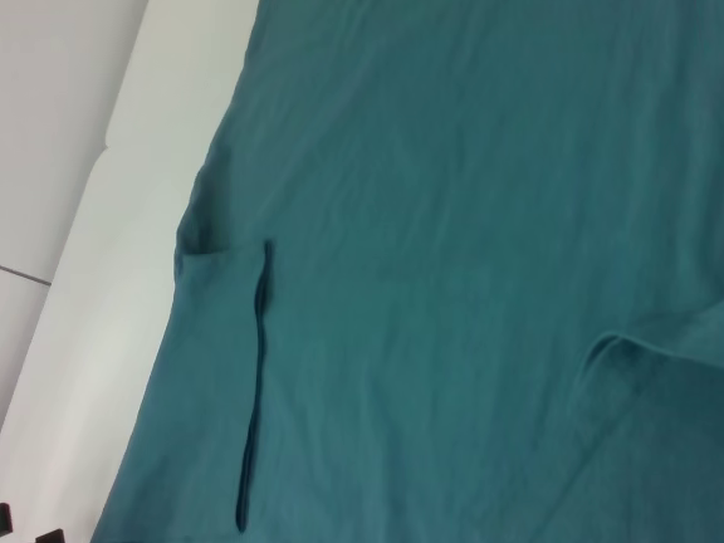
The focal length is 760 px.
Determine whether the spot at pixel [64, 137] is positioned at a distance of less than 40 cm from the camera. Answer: No
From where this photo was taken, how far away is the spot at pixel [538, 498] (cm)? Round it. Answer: 29
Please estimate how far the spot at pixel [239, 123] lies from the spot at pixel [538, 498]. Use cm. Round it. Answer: 41
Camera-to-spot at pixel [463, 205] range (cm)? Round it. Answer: 38
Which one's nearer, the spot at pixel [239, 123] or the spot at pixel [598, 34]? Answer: spot at pixel [598, 34]
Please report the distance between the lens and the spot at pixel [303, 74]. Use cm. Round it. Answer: 56
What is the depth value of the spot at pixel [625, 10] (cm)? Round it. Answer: 34
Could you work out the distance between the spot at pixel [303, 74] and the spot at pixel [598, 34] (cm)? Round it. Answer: 26
